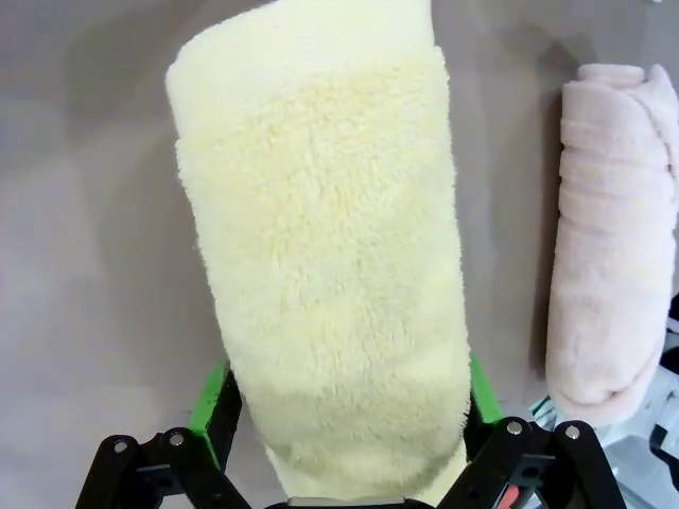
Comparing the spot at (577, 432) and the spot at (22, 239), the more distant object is the spot at (22, 239).
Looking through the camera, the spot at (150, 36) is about eleven centimetres away.
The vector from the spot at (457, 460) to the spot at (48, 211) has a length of seventeen centimetres.
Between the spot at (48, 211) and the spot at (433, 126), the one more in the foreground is the spot at (433, 126).
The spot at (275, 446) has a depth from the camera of eleven centimetres.
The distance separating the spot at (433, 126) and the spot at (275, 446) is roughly ten centimetres.
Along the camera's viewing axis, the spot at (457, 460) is eleven centimetres out.
